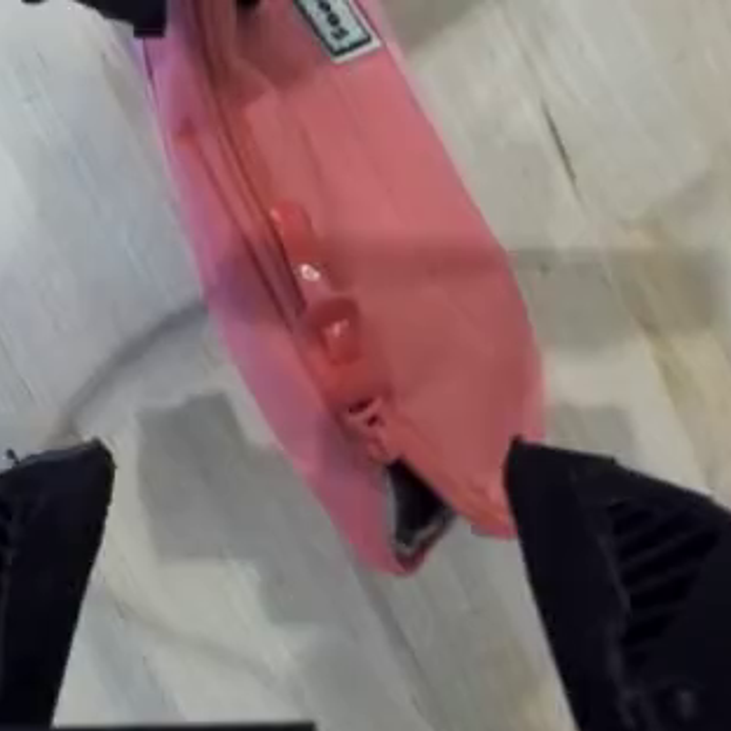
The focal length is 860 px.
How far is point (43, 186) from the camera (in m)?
0.319
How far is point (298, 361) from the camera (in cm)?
24.2
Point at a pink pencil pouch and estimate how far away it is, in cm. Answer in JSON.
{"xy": [364, 296], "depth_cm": 24.3}
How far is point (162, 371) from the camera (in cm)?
33.0
